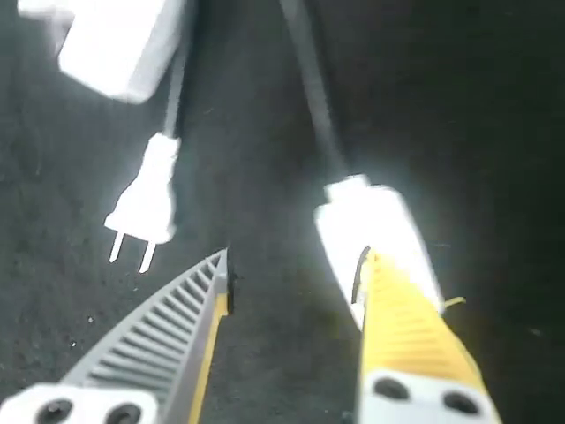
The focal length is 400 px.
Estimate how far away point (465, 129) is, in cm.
15.2
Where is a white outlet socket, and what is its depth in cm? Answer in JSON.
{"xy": [371, 222], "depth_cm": 15.7}
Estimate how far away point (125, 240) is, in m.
0.169
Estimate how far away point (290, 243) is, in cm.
16.5
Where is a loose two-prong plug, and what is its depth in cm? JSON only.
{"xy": [146, 199], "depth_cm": 15.9}
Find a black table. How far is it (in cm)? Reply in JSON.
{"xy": [494, 106], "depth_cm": 14.9}
